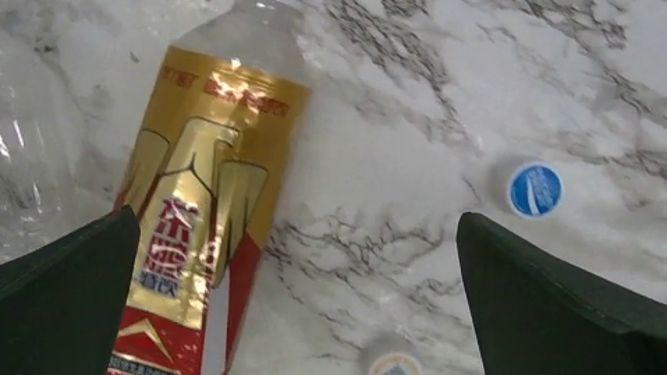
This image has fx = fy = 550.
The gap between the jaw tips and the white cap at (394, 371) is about 15.7 cm.
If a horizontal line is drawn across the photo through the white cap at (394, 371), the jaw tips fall above it.
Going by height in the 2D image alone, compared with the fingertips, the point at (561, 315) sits lower.
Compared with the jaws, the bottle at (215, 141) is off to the left.
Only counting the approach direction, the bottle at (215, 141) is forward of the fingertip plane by 5.3 cm.
